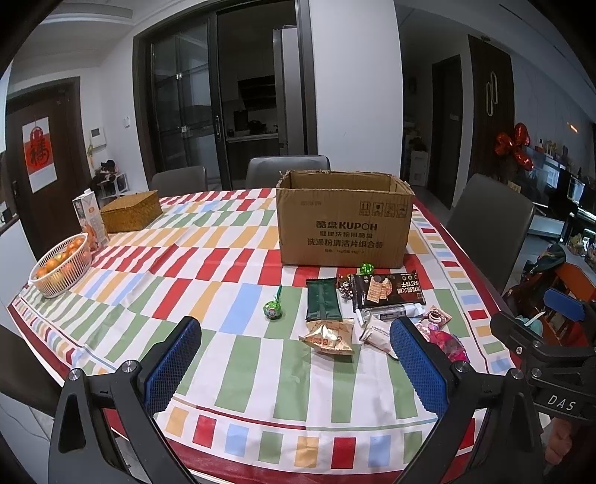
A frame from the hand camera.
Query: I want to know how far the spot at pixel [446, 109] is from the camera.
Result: Close to 222.4 centimeters.
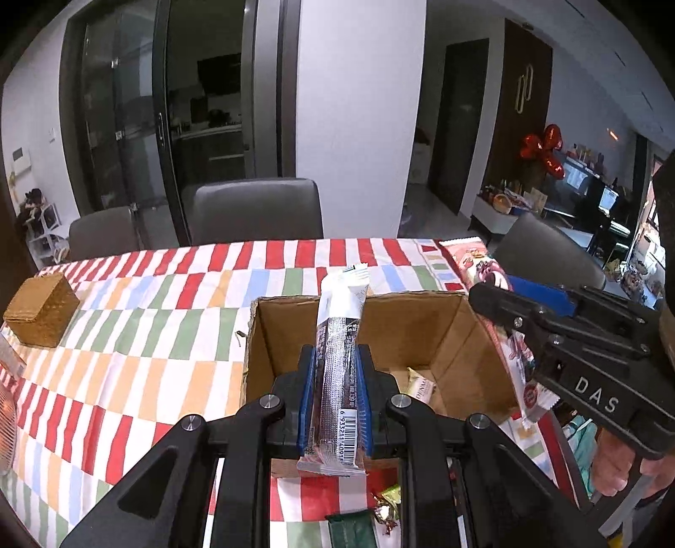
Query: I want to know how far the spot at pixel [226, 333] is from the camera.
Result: Close to 39.5 centimeters.
